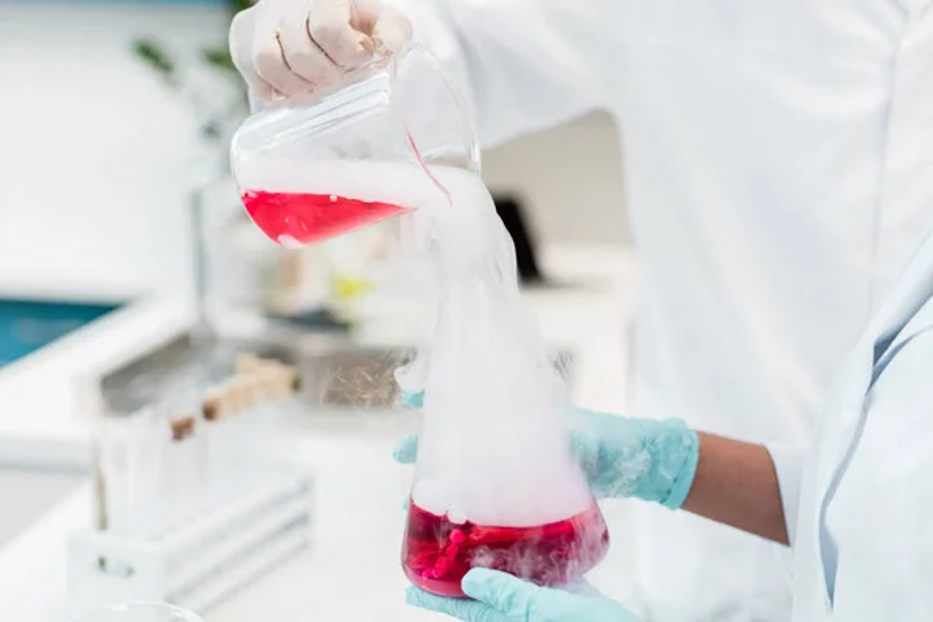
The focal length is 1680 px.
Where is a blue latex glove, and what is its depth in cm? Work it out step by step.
Location: (621, 456)
Endpoints: (403, 440), (695, 465)
Span in the image = √((695 − 403)² + (465 − 440)²) = 293 px
Actual span ≈ 19.2 cm
Distance = focal length × actual span / span in the image = 1680 × 19.2 / 293 = 110.1 cm
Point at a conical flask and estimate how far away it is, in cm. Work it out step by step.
Location: (490, 428)
Endpoints: (465, 192), (509, 571)
Span in the image = √((509 − 465)² + (571 − 192)²) = 382 px
Actual span ≈ 21.7 cm
Distance = focal length × actual span / span in the image = 1680 × 21.7 / 382 = 95.4 cm
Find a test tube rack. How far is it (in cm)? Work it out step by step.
Location: (193, 496)
Endpoints: (78, 611), (296, 375)
Span in the image = √((296 − 78)² + (611 − 375)²) = 321 px
Actual span ≈ 22.6 cm
Distance = focal length × actual span / span in the image = 1680 × 22.6 / 321 = 118.3 cm
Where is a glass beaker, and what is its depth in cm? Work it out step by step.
Location: (355, 151)
Endpoints: (243, 198), (467, 108)
Span in the image = √((467 − 243)² + (198 − 108)²) = 241 px
Actual span ≈ 13.7 cm
Distance = focal length × actual span / span in the image = 1680 × 13.7 / 241 = 95.5 cm
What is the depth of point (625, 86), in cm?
130.7
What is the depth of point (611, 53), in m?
1.310
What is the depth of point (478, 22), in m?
1.297
